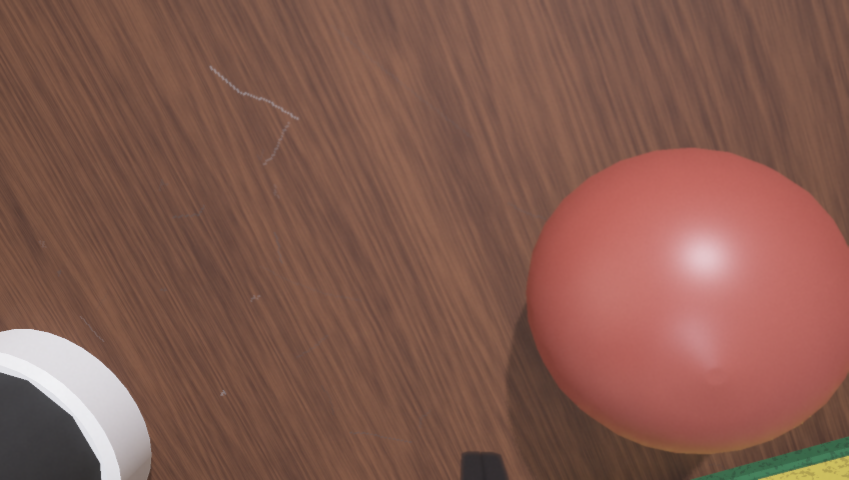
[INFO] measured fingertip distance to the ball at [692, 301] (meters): 0.05
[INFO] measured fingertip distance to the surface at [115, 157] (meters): 0.16
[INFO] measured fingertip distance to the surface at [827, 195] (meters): 0.12
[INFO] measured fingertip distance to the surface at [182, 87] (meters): 0.14
